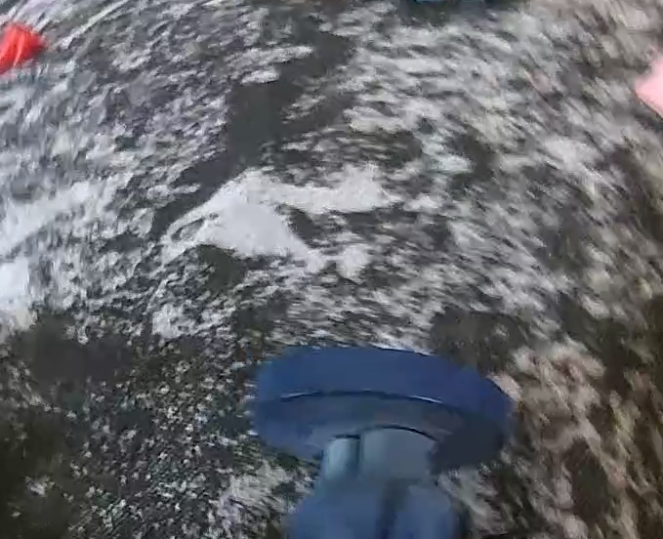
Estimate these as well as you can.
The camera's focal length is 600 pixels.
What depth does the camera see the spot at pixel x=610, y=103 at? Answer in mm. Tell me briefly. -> Relative to the camera, the spot at pixel x=610, y=103 sits at a depth of 187 millimetres.
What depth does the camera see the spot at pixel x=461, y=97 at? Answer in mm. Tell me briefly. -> Relative to the camera, the spot at pixel x=461, y=97 sits at a depth of 203 millimetres.
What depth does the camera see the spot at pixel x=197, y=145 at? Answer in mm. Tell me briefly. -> Relative to the camera, the spot at pixel x=197, y=145 sits at a depth of 222 millimetres.
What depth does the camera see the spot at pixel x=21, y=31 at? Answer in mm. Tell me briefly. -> Relative to the camera, the spot at pixel x=21, y=31 sits at a depth of 347 millimetres.
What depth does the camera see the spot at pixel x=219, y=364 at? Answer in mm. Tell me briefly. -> Relative to the camera, the spot at pixel x=219, y=364 sits at a depth of 155 millimetres.
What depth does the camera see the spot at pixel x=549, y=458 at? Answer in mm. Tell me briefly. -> Relative to the camera, the spot at pixel x=549, y=458 sits at a depth of 120 millimetres.
